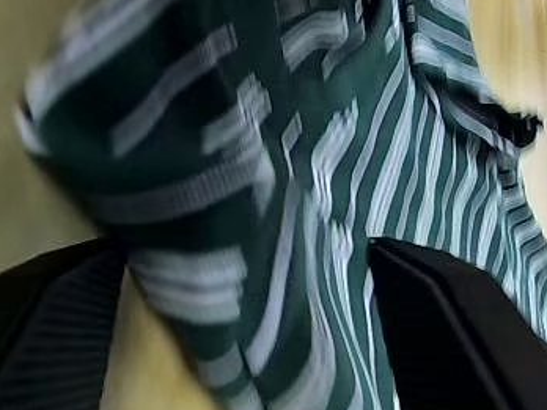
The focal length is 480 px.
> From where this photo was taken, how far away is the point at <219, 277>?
roughly 11.0 cm
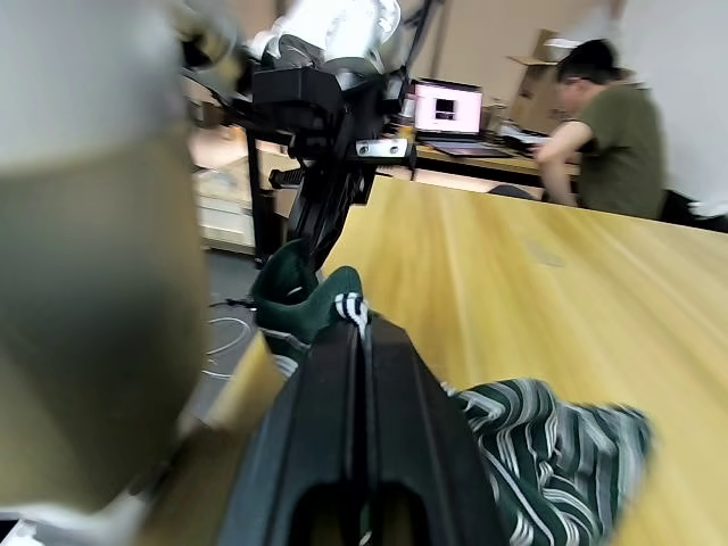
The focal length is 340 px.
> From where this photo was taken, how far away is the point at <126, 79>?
roughly 14.4 cm
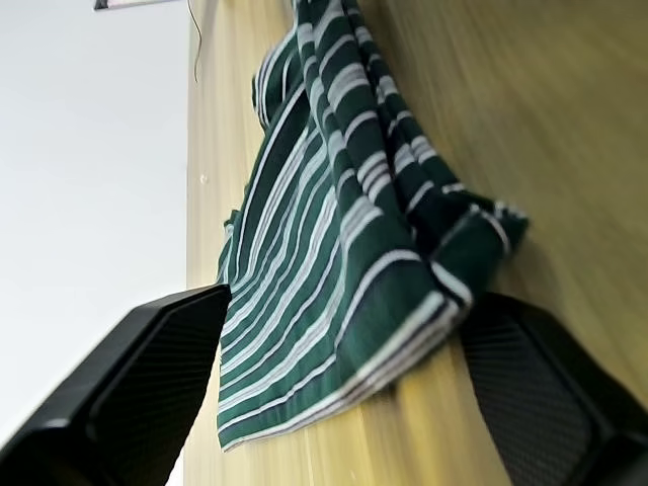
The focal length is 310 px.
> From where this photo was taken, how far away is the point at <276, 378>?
roughly 19.0 cm
